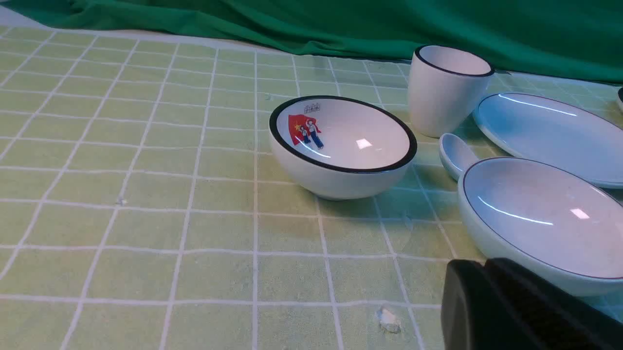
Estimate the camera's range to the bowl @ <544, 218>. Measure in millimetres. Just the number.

356

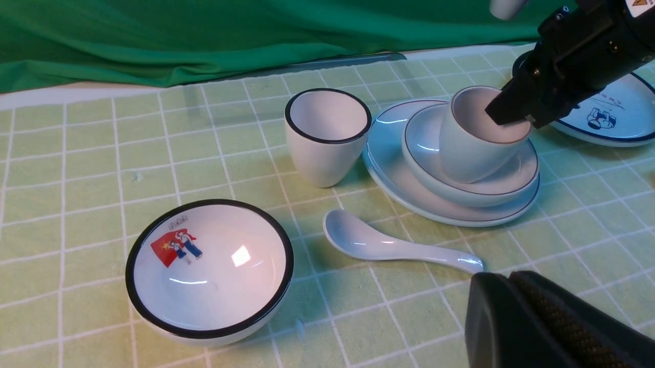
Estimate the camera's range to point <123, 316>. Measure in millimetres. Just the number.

349

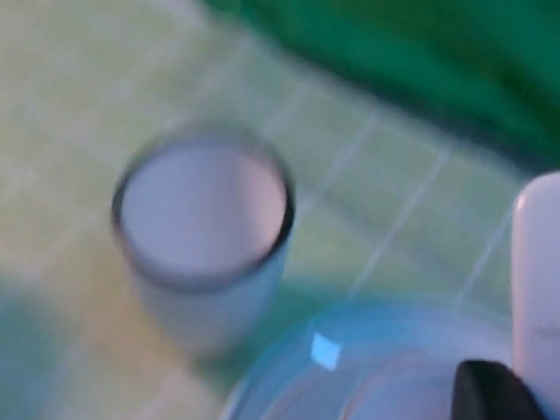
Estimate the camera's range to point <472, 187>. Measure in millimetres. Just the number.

352

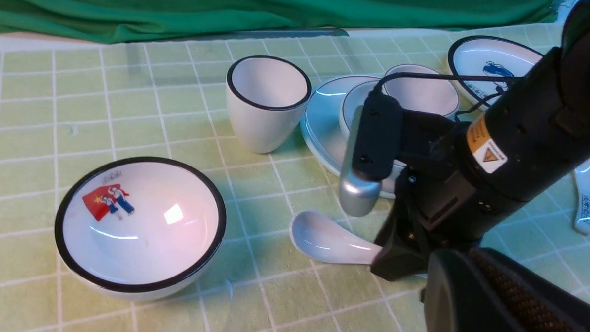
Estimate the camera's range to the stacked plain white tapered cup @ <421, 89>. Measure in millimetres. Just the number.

463

